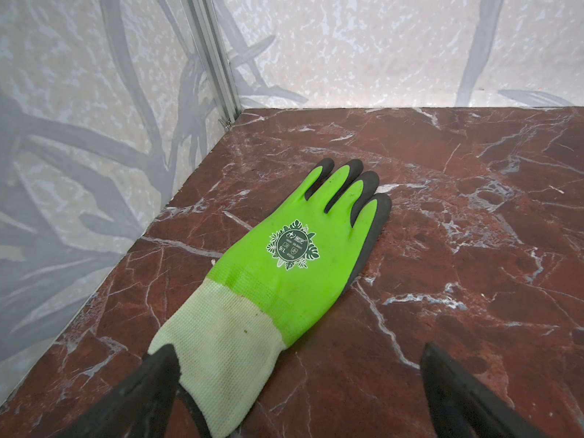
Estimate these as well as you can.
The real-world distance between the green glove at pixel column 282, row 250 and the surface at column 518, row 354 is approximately 17 cm.
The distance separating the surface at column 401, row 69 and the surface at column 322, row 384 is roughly 40 cm.
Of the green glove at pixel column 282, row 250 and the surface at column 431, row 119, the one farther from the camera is the surface at column 431, row 119.
